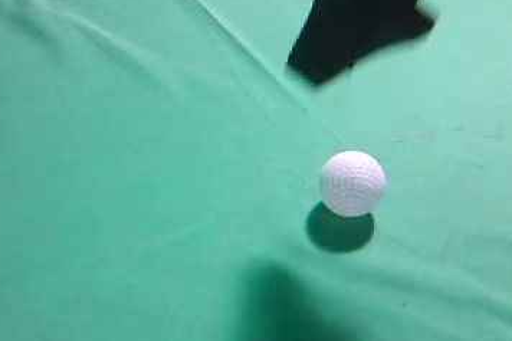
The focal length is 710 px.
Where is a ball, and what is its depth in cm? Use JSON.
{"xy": [353, 182], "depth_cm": 41.6}
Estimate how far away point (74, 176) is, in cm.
47.8
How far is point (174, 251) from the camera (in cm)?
42.8
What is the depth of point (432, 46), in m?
0.573
